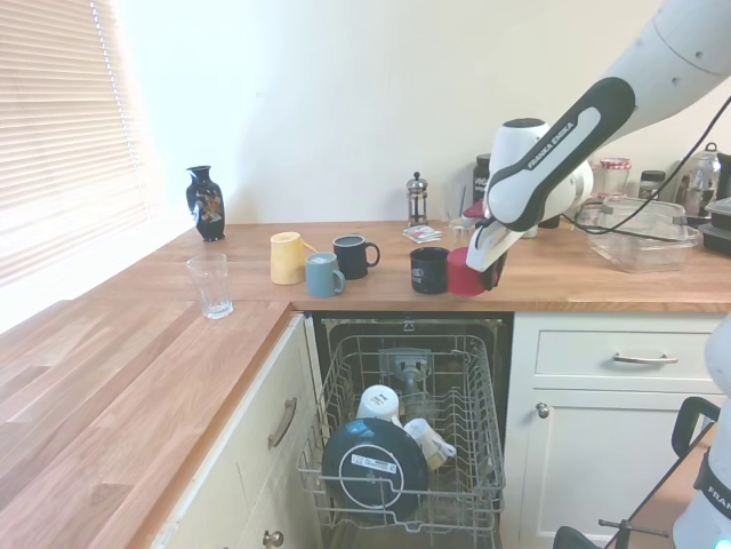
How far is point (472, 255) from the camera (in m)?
0.832
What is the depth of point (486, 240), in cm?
80.6
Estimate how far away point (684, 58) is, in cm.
49.1
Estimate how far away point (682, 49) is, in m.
0.487
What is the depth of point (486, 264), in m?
0.837
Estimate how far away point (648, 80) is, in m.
0.521
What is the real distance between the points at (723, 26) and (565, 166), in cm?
20.2
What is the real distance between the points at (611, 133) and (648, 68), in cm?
7.6
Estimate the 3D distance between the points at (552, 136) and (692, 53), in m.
0.165
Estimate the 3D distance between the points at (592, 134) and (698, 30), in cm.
13.7
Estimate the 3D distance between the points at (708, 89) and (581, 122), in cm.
13.3
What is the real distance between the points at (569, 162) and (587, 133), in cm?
4.3
